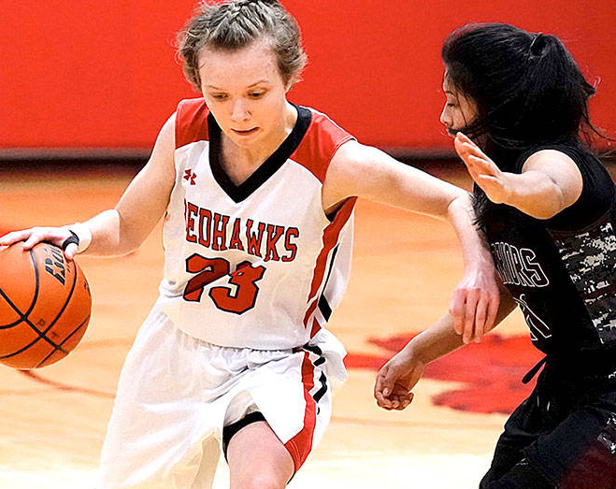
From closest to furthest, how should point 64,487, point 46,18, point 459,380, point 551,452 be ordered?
point 551,452 < point 64,487 < point 459,380 < point 46,18

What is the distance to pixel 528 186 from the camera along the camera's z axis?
235 inches

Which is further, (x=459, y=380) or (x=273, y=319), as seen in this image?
(x=459, y=380)

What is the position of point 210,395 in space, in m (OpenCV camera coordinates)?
(-0.17, 0.27, 6.82)

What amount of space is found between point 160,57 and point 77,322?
907 inches

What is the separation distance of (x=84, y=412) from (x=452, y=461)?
1594mm

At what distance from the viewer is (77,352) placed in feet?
48.3

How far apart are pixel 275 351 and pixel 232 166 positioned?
0.34 metres

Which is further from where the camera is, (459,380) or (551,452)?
(459,380)

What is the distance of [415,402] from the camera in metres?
13.0

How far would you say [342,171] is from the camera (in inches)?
269

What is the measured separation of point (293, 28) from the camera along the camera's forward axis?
6798 millimetres

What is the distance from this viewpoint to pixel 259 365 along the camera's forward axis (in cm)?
684

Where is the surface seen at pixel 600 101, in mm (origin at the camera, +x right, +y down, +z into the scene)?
(2558, -1251, 33801)

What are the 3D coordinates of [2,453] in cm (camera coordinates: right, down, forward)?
(-88, 60, 1113)

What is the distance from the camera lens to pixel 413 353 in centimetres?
666

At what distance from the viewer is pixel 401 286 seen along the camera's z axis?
18.8 metres

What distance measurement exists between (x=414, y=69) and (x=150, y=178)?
82.3 ft

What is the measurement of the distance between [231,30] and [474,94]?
468mm

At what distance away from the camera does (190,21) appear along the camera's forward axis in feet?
22.4

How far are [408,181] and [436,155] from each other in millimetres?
26109

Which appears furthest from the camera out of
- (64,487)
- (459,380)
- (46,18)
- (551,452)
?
(46,18)
